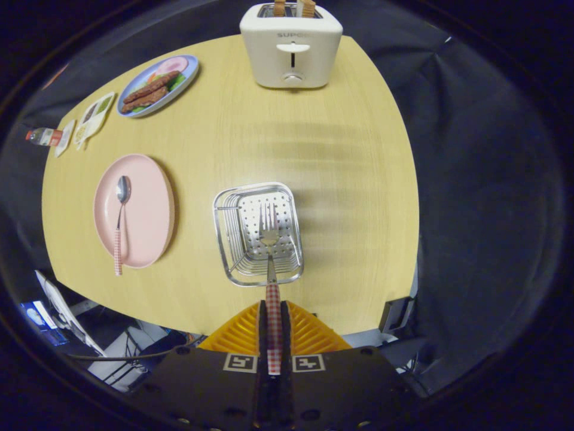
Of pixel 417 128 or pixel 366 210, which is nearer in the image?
pixel 366 210

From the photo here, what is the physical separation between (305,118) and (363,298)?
0.344 meters

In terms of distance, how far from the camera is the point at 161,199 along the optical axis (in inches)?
10.17

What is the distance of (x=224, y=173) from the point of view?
269 millimetres

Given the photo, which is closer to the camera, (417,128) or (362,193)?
(362,193)

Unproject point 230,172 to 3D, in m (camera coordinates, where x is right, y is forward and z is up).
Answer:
(-0.083, 0.270, 0.074)

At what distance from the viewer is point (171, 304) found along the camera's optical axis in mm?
269

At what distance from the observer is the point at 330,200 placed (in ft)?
0.891

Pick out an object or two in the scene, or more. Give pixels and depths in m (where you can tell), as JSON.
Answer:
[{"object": "wire holder", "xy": [253, 233]}, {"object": "pink plate", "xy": [150, 209], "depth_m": 0.260}, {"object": "counter", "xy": [348, 179], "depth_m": 0.272}]

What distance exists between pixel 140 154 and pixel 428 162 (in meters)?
0.969

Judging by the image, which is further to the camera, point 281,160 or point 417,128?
point 417,128

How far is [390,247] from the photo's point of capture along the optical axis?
0.893 feet

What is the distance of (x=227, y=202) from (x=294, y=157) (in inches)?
4.88

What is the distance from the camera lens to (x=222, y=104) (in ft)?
0.856

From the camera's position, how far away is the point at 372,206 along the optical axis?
27.2 cm

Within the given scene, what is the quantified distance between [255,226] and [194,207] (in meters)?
0.104

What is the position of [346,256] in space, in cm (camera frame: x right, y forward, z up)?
(8.9, 27.2, -6.9)

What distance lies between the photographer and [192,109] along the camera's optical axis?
25.9 cm
